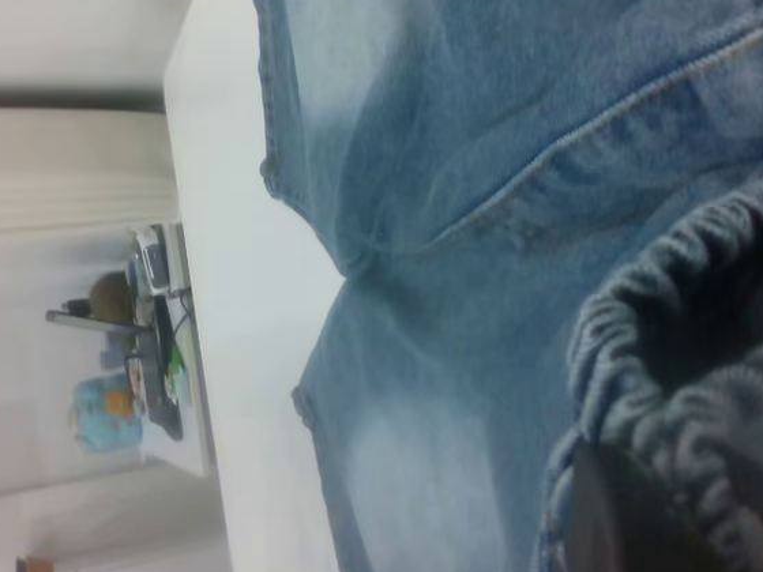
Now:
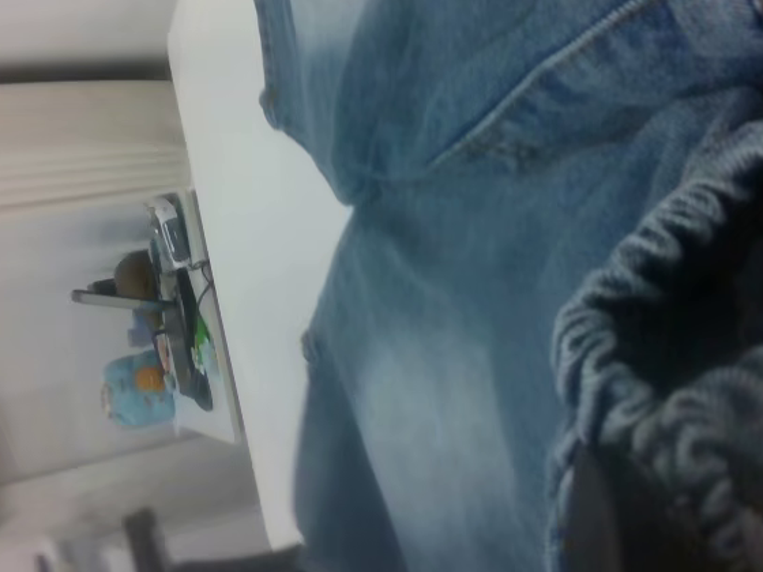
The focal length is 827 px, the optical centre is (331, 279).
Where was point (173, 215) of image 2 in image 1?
[155, 241]
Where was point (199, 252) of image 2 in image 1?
[179, 280]
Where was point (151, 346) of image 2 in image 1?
[123, 369]
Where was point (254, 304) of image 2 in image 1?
[236, 345]
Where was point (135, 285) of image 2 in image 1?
[111, 308]
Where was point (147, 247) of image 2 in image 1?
[125, 268]
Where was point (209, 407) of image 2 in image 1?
[178, 437]
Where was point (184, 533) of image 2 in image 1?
[144, 561]
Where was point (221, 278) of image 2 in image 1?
[203, 315]
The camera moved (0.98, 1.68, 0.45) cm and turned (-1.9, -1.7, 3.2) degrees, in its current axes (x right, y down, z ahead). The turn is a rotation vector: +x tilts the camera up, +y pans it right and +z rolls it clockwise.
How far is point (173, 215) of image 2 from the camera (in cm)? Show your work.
In image 1: (155, 241)
Lens distortion: small
Without the rotation = (155, 241) rotated by (1.9, 1.7, -3.2) degrees = (178, 223)
Disparity in y = 223 − 215 = 8 px, too small to triangulate
Depth ≈ 174.4 cm
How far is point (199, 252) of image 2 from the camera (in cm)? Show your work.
In image 1: (179, 280)
Lens distortion: small
Without the rotation = (179, 280) rotated by (1.9, 1.7, -3.2) degrees = (204, 260)
Disparity in y = 260 − 252 = 8 px, too small to triangulate
Depth ≈ 171.5 cm
